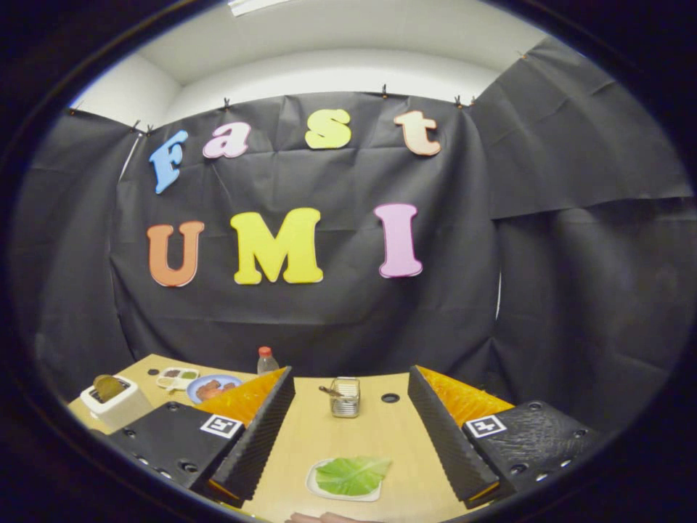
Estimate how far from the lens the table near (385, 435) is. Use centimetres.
40.6 cm
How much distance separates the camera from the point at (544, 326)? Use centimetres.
53.1 cm
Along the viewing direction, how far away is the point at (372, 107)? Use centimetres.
86.1 cm
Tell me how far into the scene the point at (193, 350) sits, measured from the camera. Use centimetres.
78.8 cm
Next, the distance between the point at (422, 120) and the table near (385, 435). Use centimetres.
133.8 cm
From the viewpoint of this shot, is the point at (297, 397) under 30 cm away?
nope
